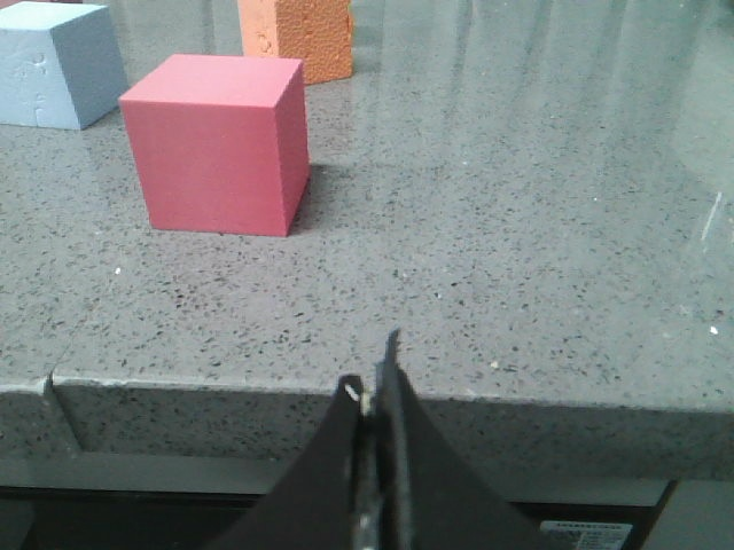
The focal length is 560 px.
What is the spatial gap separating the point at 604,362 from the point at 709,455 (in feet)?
0.144

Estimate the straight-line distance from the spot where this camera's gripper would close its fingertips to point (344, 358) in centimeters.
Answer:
7.5

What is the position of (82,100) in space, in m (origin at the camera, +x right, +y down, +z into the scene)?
(-0.169, -0.097, 0.343)

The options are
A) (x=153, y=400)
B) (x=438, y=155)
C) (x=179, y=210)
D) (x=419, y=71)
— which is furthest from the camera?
(x=419, y=71)

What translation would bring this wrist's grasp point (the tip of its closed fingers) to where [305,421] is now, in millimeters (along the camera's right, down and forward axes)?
(-22, 21, 71)

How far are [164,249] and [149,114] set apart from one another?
2.22 inches

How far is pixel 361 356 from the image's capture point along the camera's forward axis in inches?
7.56

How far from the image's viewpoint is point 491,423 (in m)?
0.183

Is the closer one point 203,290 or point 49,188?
point 203,290

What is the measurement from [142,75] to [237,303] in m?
0.294

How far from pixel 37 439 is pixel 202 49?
1.242 feet

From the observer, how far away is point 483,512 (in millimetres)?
67

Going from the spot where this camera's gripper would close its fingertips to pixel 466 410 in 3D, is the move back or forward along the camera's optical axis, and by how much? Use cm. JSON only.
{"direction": "forward", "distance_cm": 6.4}

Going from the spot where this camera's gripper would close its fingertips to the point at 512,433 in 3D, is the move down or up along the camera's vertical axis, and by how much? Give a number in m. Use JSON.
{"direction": "down", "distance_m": 0.024}

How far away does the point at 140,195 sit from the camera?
11.07 inches

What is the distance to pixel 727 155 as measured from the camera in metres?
0.319

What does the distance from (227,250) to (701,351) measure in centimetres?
18.4

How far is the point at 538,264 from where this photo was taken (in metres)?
0.235

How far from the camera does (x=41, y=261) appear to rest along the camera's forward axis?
236mm

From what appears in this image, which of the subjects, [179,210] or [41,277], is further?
[179,210]

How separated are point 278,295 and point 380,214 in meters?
0.072

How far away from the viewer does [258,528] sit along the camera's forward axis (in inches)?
2.58

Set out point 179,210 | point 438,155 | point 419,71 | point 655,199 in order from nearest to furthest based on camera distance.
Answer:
1. point 179,210
2. point 655,199
3. point 438,155
4. point 419,71

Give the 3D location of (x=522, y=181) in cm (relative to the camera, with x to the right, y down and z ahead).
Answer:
(8.3, -4.2, 29.4)

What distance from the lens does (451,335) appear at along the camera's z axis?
0.657 feet

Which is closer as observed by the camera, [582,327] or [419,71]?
[582,327]

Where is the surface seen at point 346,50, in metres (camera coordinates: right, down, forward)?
(-0.012, -0.154, 0.415)
